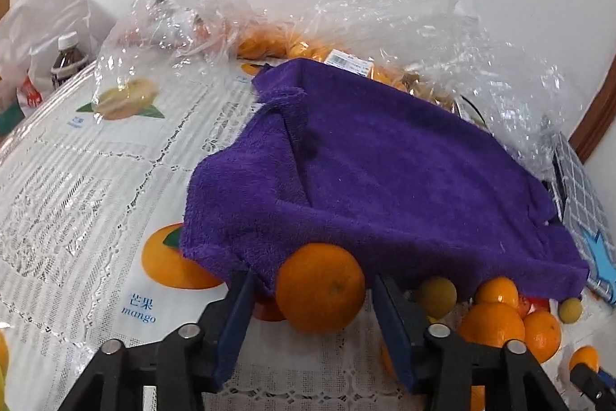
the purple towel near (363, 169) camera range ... 21 centimeters.
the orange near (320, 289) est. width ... 4 centimeters.
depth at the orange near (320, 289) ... 11 centimeters.
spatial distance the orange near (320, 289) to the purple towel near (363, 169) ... 13 centimeters.
